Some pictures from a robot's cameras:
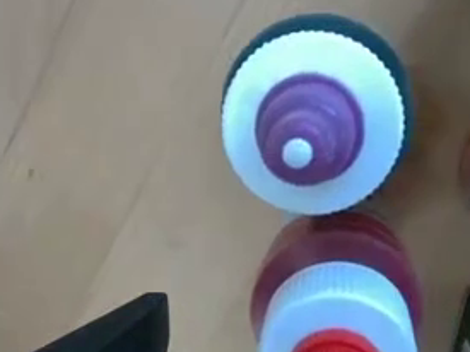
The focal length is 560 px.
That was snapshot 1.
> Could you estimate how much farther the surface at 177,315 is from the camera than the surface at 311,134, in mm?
approx. 122 mm
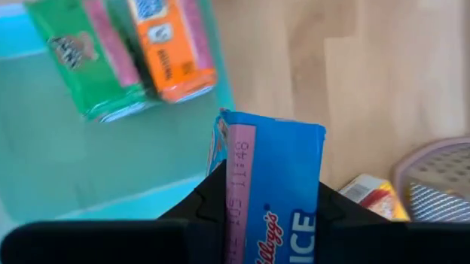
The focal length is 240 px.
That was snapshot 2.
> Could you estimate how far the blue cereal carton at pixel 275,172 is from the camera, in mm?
approx. 66 mm
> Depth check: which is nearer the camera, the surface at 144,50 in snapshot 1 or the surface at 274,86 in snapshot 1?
the surface at 274,86 in snapshot 1
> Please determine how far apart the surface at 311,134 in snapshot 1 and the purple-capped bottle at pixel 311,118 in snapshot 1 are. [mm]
approx. 2 mm
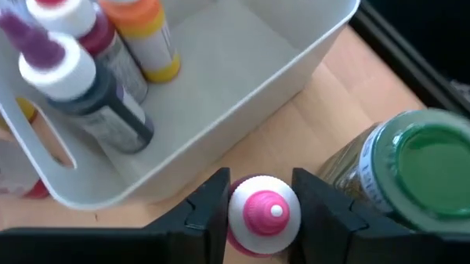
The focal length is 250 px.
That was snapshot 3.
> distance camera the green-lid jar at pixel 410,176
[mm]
approx. 84 mm
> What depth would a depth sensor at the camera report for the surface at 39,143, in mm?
approx. 129 mm
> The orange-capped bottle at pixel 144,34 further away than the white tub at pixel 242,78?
no
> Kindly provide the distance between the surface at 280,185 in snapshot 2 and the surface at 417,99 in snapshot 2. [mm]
approx. 357 mm
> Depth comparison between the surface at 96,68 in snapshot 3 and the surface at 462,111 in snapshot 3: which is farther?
the surface at 462,111 in snapshot 3
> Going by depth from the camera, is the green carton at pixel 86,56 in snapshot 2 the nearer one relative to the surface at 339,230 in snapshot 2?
no
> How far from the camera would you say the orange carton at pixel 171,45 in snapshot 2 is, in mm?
approx. 142 mm
